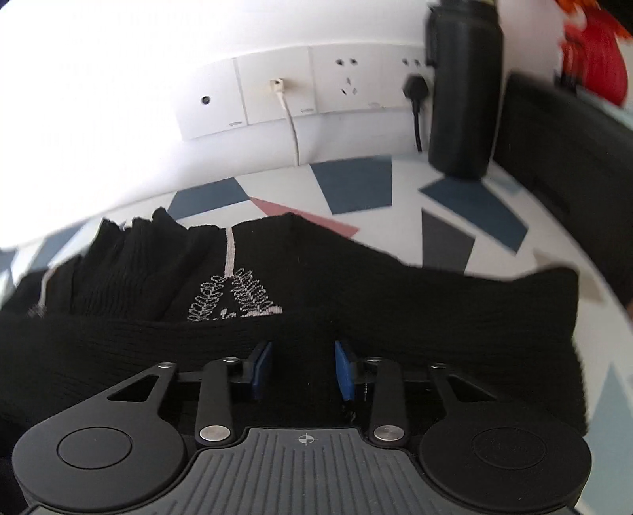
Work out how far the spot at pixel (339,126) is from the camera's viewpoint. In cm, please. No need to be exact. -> 35
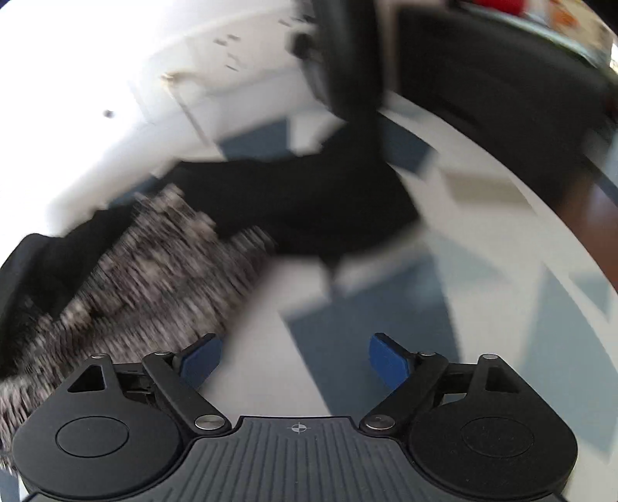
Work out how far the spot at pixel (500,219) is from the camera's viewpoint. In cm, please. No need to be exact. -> 20
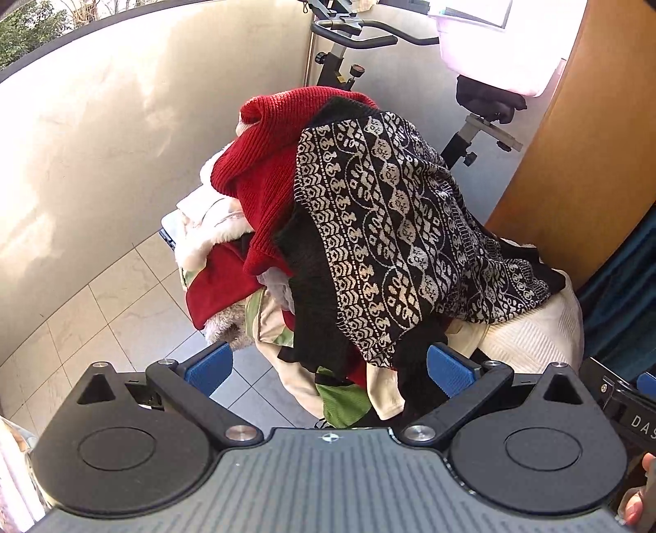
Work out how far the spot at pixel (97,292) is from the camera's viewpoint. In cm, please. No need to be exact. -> 109
